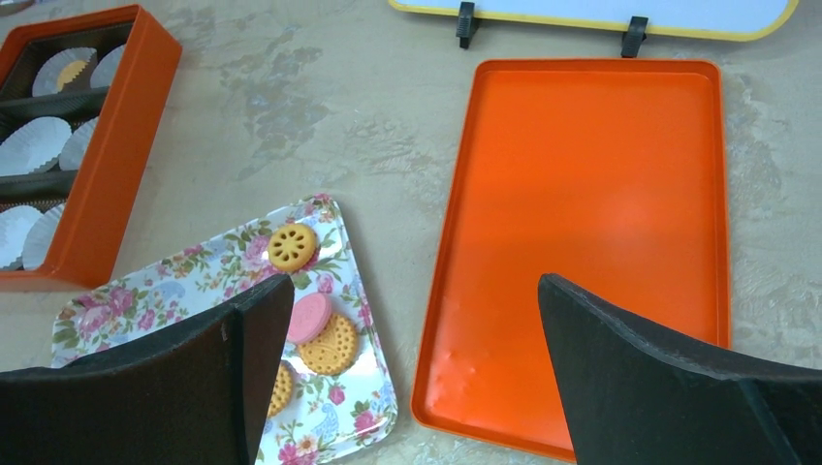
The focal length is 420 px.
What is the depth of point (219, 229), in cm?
40.6
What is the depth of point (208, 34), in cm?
51.6
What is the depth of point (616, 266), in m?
0.31
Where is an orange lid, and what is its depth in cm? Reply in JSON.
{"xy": [592, 223], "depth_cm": 32.7}
